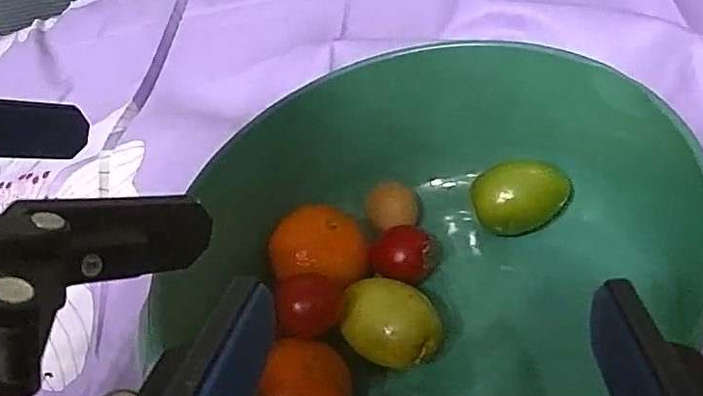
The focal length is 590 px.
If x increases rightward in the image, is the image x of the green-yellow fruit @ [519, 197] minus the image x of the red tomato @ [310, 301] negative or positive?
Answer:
positive
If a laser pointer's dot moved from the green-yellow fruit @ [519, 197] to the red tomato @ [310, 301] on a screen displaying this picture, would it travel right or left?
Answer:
left
